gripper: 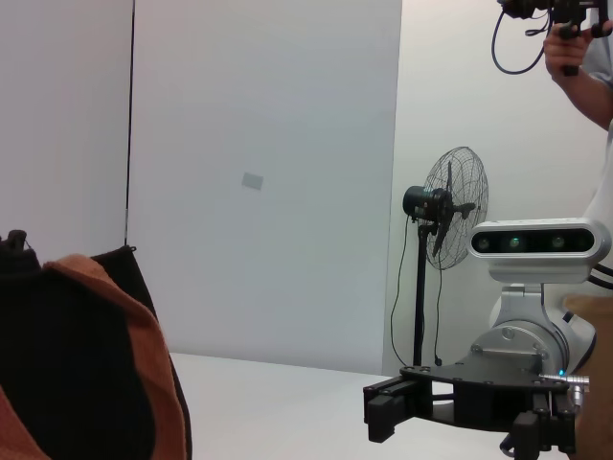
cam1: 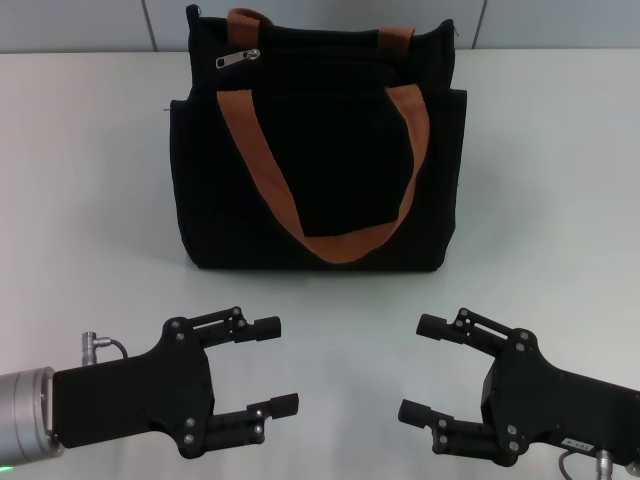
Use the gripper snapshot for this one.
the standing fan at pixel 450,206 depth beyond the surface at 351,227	1.72 meters
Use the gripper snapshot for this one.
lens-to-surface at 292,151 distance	0.83 meters
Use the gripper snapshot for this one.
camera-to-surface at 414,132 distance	2.56 meters
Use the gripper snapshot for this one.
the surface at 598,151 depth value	2.38 meters
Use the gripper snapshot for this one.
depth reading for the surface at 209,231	0.87 meters
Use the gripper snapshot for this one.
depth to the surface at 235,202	0.86 meters
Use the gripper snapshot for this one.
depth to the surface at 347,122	0.81 meters
